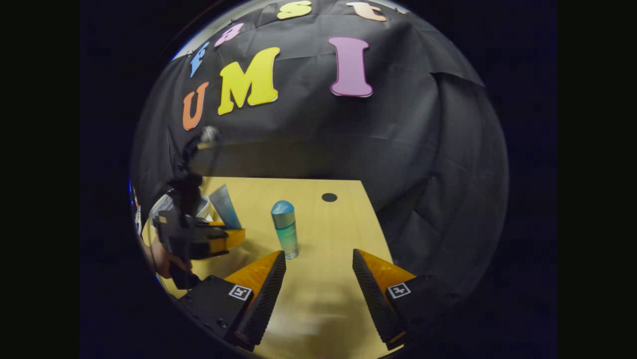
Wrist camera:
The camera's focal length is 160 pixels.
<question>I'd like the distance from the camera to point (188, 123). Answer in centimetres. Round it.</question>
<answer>Roughly 62 centimetres.</answer>
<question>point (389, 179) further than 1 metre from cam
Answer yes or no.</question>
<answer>No.</answer>
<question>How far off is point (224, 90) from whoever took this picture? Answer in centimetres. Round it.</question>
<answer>Roughly 53 centimetres.</answer>
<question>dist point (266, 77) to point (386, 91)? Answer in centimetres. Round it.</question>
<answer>Roughly 51 centimetres.</answer>
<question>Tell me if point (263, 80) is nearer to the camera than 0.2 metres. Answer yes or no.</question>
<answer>No.</answer>
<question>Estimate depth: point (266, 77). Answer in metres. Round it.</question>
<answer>Roughly 0.50 metres.</answer>
